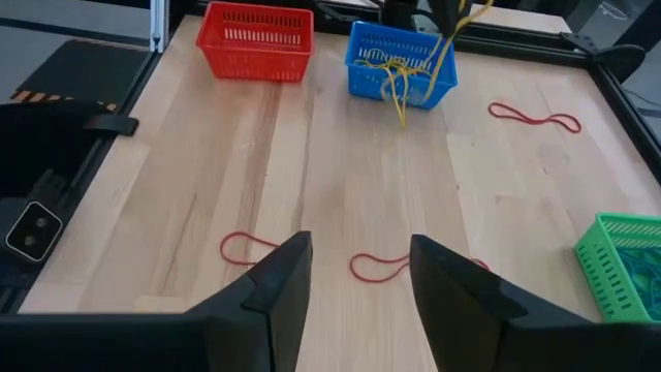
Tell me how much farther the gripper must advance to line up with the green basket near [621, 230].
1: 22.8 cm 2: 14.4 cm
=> 1
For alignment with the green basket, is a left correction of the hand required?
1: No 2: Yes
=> 1
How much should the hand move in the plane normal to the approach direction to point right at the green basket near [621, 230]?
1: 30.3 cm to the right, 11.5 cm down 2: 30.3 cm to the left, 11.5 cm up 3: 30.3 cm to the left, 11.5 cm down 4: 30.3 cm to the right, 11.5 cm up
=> 1
